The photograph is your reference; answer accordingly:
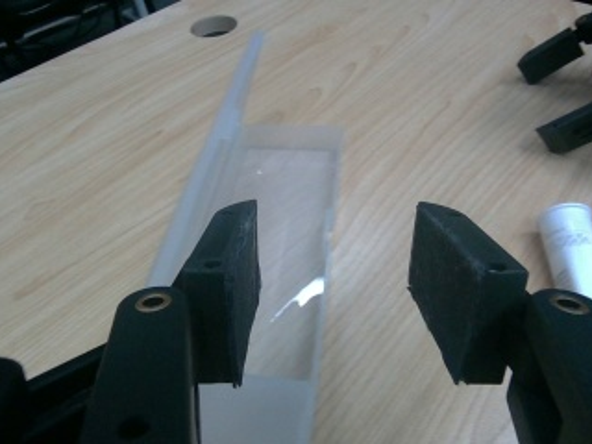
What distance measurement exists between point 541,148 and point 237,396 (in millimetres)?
248

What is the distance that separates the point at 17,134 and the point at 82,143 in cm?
6.3

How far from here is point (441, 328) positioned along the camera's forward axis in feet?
0.289

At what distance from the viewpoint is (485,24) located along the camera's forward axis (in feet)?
1.245

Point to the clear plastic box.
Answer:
[272, 278]

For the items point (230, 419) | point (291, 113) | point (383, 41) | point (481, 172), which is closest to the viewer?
point (230, 419)

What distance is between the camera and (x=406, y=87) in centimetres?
32.4

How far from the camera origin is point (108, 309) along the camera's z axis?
0.217 metres

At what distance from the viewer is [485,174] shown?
10.14 inches

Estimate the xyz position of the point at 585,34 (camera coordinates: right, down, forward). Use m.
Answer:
(0.207, -0.135, 0.283)

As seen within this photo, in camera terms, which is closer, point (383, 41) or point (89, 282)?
point (89, 282)

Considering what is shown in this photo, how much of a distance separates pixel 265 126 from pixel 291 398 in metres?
0.194

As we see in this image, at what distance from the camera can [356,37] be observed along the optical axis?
0.381m

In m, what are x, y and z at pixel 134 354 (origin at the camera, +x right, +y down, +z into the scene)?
(-0.024, 0.020, 0.060)

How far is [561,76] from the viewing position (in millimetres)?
318

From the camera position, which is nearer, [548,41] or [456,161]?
[456,161]

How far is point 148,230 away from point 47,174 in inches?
4.16

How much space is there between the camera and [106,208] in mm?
265
